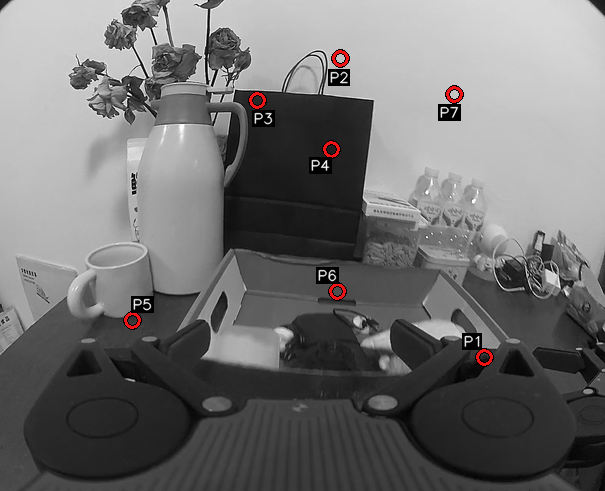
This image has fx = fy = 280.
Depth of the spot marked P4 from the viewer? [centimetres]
46.6
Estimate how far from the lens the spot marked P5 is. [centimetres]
31.9
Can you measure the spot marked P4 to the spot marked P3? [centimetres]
16.1
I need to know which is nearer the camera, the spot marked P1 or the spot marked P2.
spot marked P1
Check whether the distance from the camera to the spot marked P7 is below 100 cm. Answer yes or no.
Yes.
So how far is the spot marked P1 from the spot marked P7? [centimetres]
64.8
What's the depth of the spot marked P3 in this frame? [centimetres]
45.6
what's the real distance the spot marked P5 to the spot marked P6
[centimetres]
29.9
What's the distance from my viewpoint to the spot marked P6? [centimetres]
42.2
